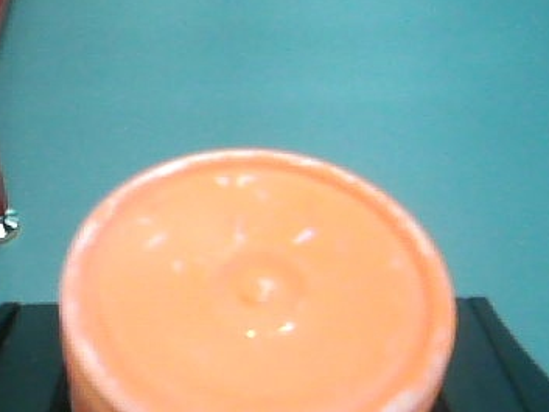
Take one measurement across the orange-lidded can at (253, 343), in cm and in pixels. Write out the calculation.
Real size ≈ 4.8 cm
Edge pixels: (61, 343), (454, 343)
Size in pixels = 454 - 61 = 393 px
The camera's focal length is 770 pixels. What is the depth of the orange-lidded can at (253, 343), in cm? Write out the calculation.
Depth = focal length × real size / size in pixels = 770 × 4.8 / 393 = 9.4 cm
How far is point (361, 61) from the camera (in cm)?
189.7
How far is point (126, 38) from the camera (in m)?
1.911
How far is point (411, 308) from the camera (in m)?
0.098
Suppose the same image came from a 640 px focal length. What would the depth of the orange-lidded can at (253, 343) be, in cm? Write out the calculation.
Depth = focal length × real size / size in pixels = 640 × 4.8 / 393 = 7.8 cm
